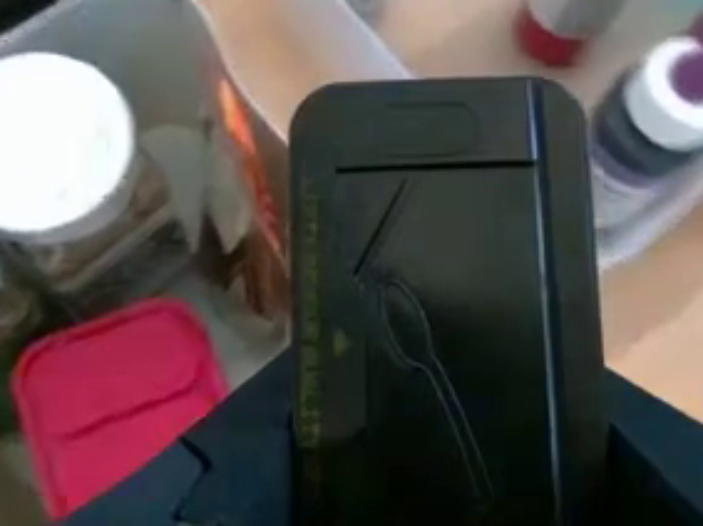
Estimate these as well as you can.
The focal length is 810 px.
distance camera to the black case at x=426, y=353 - 7.8 centimetres
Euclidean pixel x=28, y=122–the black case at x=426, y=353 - 14.0 centimetres
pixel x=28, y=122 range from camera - 18.4 centimetres
